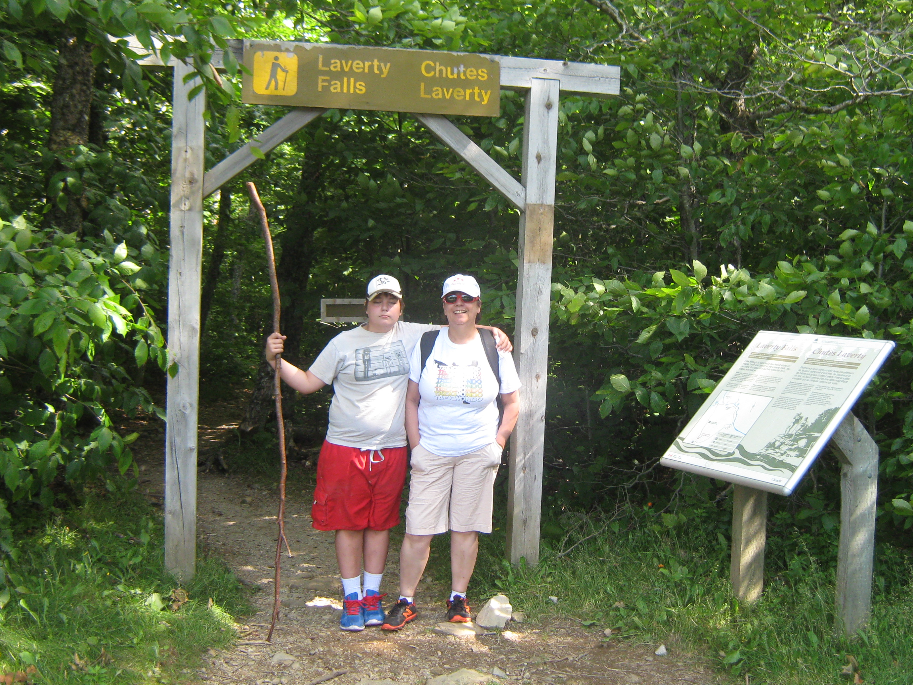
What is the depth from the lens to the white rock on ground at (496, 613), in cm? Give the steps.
Edges: (476, 617), (511, 617)
Actual span parallel to the image plane ≈ 17.9 cm
Span in the image = 511 - 476 = 35 px
Focal length ≈ 800 px
Depth = focal length × actual span / span in the image = 800 × 17.9 / 35 = 409.1 cm
